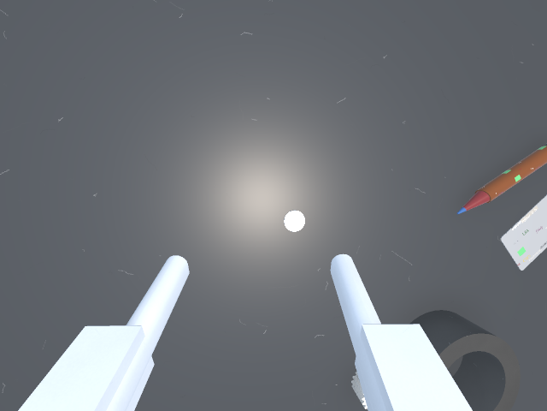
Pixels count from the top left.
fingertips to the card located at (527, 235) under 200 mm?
no

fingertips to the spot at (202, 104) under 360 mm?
yes

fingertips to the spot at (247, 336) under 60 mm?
no

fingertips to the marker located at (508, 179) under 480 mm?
yes

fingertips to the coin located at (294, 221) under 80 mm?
no

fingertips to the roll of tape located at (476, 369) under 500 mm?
yes

